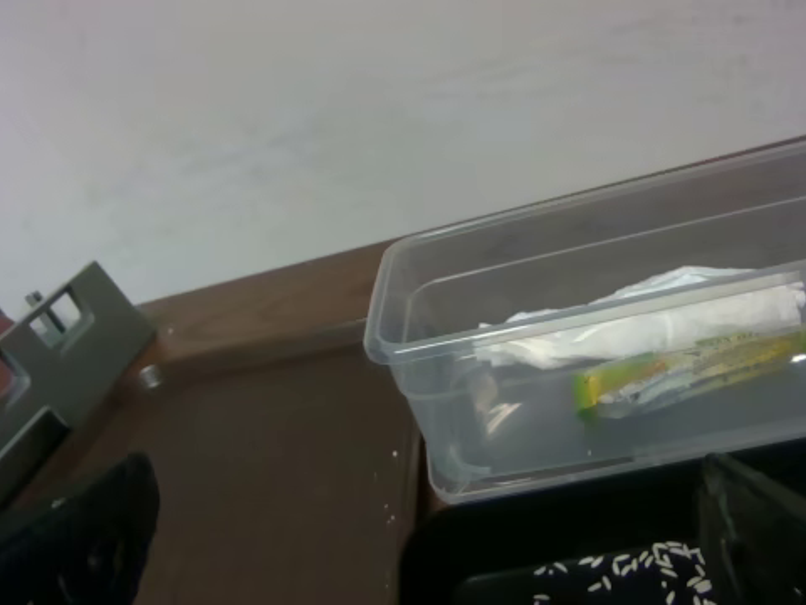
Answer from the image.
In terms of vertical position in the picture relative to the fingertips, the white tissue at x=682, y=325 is further up.
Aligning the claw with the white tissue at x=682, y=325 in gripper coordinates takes 15 cm right and 7 cm down.
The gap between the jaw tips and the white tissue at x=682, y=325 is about 26 cm.
